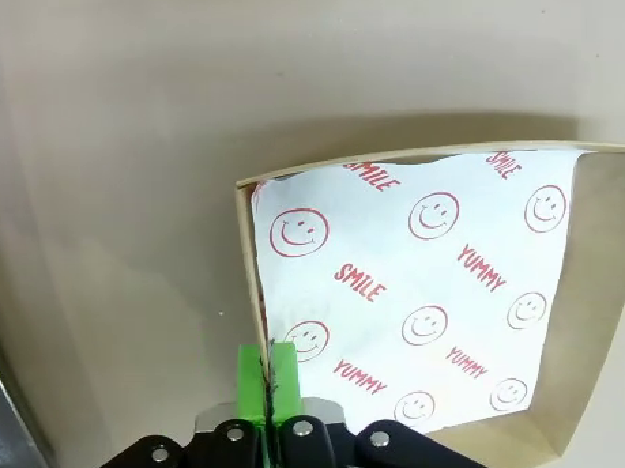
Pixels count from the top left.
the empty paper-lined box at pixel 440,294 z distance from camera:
17.3cm
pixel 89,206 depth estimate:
14.6cm
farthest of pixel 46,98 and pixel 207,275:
pixel 207,275
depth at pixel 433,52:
13.7cm
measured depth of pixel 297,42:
13.2cm
